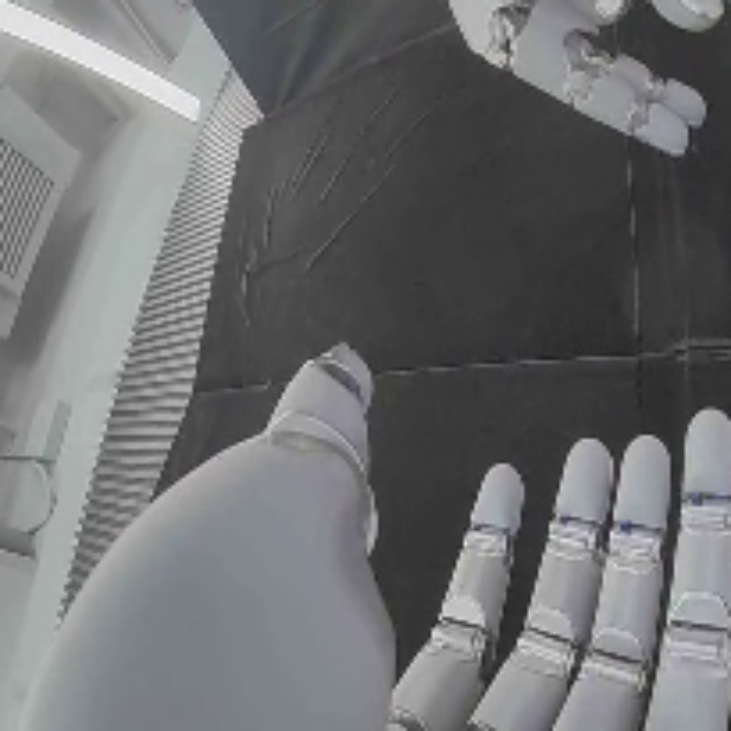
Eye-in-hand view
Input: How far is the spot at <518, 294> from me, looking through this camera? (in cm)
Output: 82.7 cm
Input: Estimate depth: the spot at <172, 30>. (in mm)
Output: 2578 mm
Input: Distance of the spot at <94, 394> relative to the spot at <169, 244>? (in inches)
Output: 21.9 in
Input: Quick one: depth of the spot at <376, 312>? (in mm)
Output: 1004 mm
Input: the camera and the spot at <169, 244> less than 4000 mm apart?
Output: yes
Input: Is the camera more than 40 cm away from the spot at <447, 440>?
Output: yes
